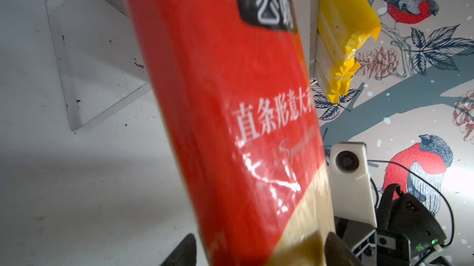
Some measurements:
> Measuring how far the red spaghetti pack @ <216, 27> is from the top yellow pack @ <348, 19>, with the tape's end hooked on the top yellow pack @ <348, 19>, which way does the tape run across the photo: right or left?
Left
> To set a cup down right next to the top yellow pack @ <348, 19>, which side of the image should it go on, left or right?
Right
